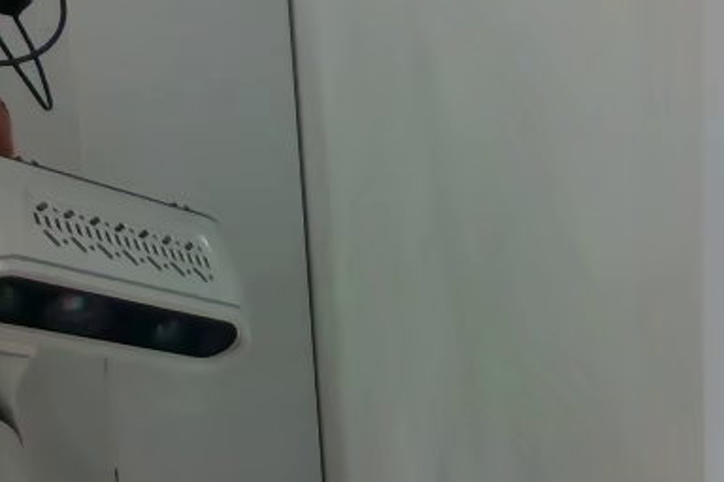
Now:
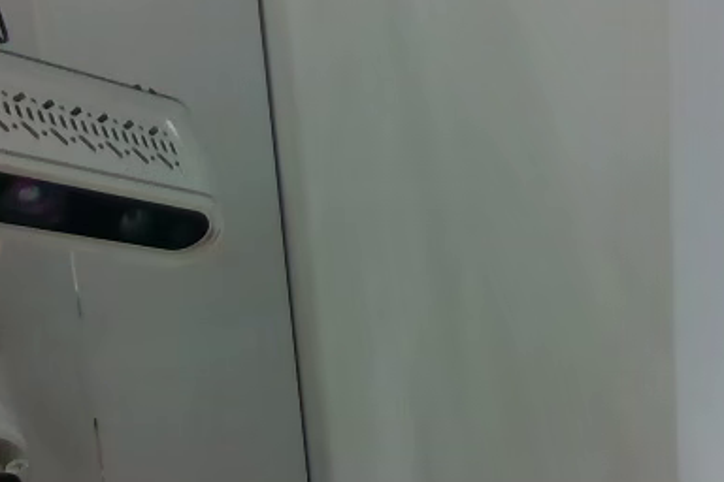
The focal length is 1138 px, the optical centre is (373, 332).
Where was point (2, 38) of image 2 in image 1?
[47, 107]
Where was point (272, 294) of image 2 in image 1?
[301, 363]
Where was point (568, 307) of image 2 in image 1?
[596, 395]
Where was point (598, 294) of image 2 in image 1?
[627, 384]
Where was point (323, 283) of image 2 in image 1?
[352, 355]
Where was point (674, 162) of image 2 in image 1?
[706, 268]
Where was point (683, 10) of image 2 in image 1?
[718, 121]
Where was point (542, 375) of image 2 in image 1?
[568, 461]
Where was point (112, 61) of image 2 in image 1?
[154, 130]
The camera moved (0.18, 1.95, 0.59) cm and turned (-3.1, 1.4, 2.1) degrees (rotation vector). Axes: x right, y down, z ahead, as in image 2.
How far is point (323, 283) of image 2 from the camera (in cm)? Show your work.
Match in image 1: (352, 355)
Lens distortion: small
Corrected for the turn = (352, 355) rotated by (3.1, -1.4, -2.1) degrees = (324, 295)
Parallax in y = 295 − 283 = 12 px
Pixels from centre = 295 − 332 = -37 px
Depth = (focal length × move down − pixels from centre × move ahead) ÷ parallax = (1138 × 1.95 − (-37) × 0.59) ÷ 12 = (2219.1 − (-21.83)) ÷ 12 = 2240.93 ÷ 12 = 186.7 cm
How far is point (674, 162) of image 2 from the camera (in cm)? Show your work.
Match in image 1: (706, 268)
Lens distortion: small
Corrected for the turn = (706, 268) rotated by (3.1, -1.4, -2.1) degrees = (674, 195)
Parallax in y = 195 − 162 = 33 px
Pixels from centre = 195 − 332 = -137 px
Depth = (focal length × move down − pixels from centre × move ahead) ÷ parallax = (1138 × 1.95 − (-137) × 0.59) ÷ 33 = (2219.1 − (-80.83)) ÷ 33 = 2299.93 ÷ 33 = 69.7 cm
